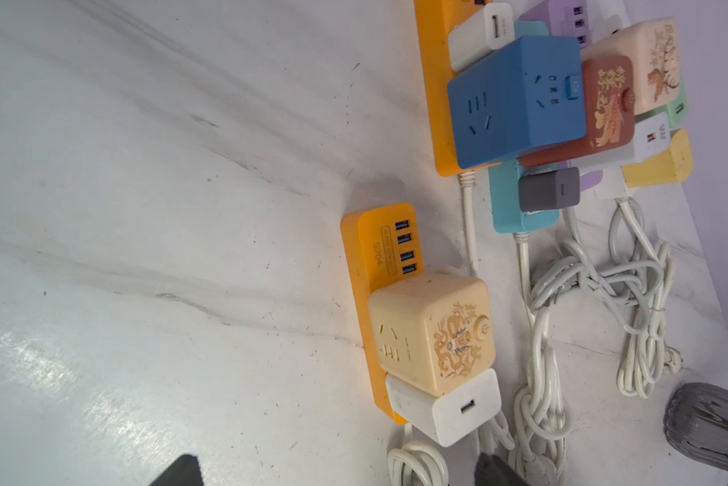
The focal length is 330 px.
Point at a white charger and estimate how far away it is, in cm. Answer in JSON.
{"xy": [485, 32], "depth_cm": 21.4}
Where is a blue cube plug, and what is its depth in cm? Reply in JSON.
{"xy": [517, 110], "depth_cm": 20.4}
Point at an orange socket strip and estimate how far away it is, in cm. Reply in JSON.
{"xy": [382, 237], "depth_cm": 23.9}
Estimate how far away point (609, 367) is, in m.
0.412
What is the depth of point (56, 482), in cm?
20.2
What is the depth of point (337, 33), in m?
0.243
